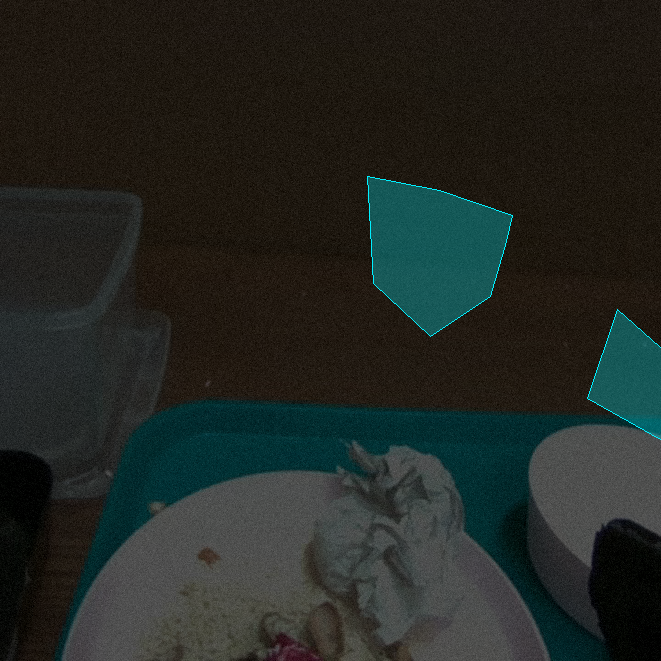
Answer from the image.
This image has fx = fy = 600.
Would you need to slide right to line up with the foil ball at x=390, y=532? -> Yes
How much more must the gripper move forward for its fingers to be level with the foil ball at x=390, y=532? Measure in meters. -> 0.114 m
